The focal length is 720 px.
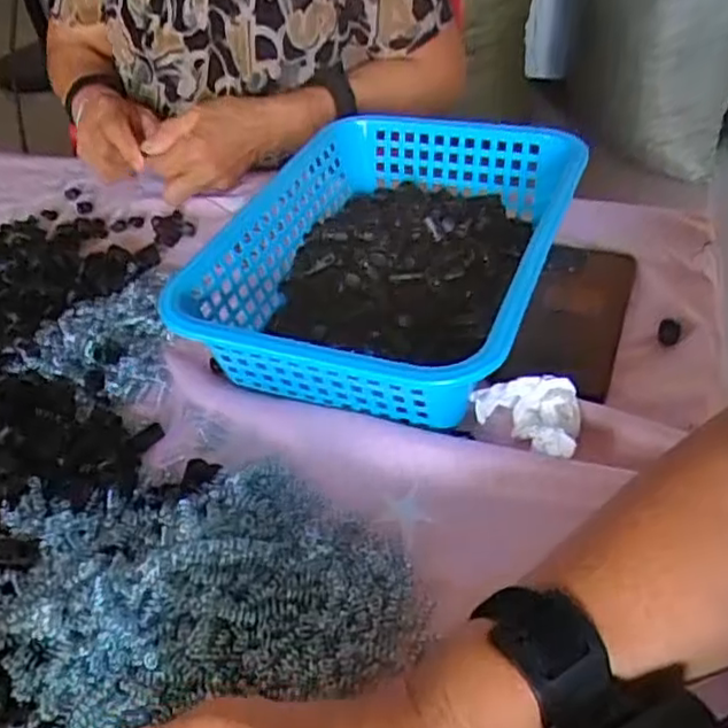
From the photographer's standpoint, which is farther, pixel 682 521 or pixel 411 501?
pixel 411 501

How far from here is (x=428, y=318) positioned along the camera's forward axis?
50.8cm

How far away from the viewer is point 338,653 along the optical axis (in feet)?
1.126

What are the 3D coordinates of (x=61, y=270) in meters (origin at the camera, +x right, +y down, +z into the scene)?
(-0.246, -0.076, 0.587)

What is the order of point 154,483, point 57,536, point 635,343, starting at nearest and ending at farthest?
point 57,536, point 154,483, point 635,343

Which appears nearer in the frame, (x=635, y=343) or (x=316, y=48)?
(x=635, y=343)

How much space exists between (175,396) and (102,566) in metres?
0.146

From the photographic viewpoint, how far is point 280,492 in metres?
0.421

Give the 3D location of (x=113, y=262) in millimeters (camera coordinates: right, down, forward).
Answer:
(-211, -86, 609)

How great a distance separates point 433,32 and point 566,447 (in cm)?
51.4

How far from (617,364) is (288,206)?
0.874 ft

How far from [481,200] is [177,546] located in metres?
0.381

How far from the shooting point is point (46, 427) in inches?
17.99

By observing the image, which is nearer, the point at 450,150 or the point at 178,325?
the point at 178,325

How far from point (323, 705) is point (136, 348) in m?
0.329

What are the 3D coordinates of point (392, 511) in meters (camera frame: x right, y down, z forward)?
(0.016, 0.084, 0.413)

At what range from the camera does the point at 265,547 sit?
37.3 cm

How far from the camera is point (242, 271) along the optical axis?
1.666 ft

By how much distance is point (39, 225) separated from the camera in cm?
68.8

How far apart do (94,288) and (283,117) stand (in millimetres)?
269

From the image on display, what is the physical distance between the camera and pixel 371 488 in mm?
421

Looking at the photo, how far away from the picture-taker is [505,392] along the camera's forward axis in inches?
17.44

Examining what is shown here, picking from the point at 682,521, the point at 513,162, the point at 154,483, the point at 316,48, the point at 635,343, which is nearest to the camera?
the point at 682,521
